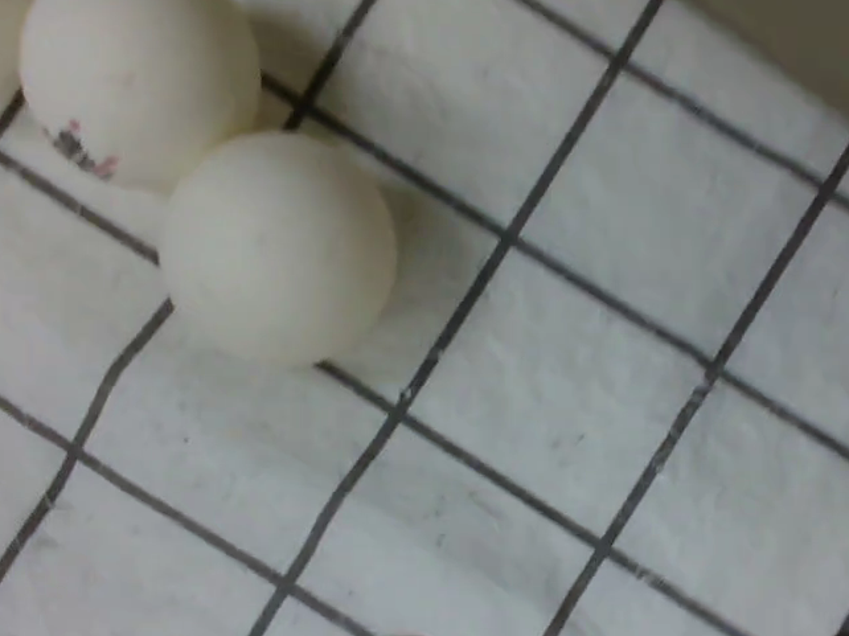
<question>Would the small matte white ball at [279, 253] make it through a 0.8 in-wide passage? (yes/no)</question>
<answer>no</answer>
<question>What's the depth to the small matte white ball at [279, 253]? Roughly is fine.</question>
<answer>Maybe 8 in.</answer>
